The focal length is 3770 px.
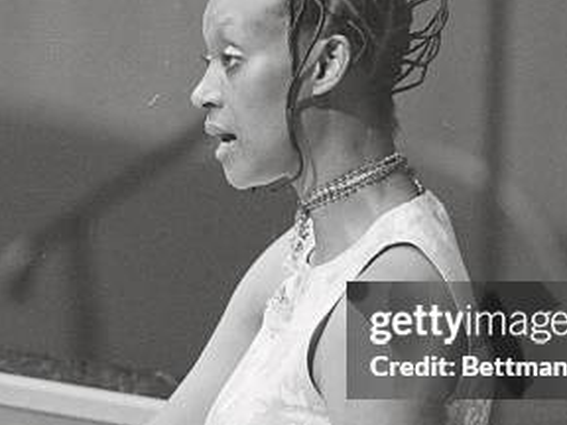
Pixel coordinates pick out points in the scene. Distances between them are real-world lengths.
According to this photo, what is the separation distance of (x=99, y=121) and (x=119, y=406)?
1.63 feet

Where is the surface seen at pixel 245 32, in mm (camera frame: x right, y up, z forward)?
(-63, 294, 6155)

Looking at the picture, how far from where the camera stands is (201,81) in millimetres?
6326

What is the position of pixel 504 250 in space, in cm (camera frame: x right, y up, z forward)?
(37, -6, 638)

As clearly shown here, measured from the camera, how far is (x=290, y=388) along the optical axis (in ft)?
18.2

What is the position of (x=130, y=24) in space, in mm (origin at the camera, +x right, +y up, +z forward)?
(-262, 323, 6465)

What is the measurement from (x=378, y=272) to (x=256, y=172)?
1.78 ft

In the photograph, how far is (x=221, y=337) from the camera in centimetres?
628

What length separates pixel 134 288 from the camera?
6.55 metres

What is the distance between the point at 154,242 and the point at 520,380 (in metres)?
0.70

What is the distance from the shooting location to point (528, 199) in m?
6.44

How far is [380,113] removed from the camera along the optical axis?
609 cm

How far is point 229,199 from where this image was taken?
6.38 meters

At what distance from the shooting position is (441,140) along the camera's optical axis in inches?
247

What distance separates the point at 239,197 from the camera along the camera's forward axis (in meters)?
6.34

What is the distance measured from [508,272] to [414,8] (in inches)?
19.5

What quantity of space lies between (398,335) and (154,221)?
0.77m

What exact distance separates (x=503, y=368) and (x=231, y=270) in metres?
0.50
